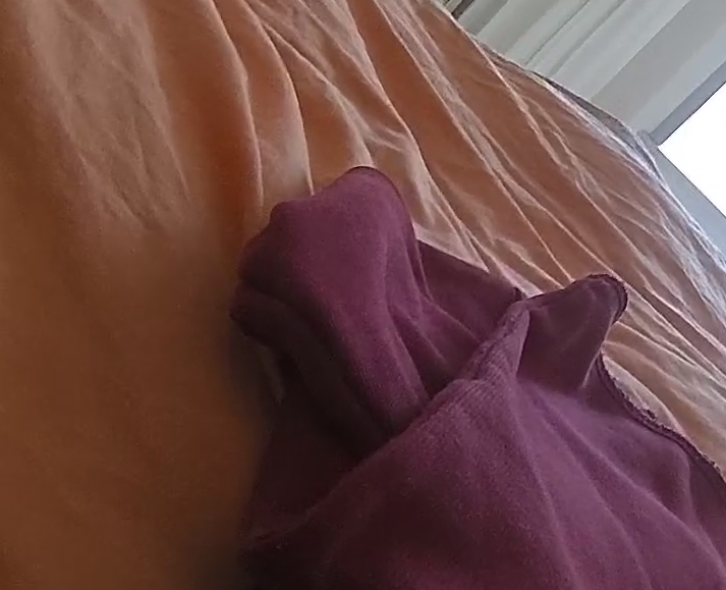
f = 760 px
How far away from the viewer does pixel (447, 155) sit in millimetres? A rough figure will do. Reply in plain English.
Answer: Approximately 499 millimeters.
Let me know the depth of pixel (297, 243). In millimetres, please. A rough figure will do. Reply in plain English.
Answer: 192 millimeters or so.
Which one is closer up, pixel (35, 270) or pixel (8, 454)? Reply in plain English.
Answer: Pixel (8, 454) is nearer.
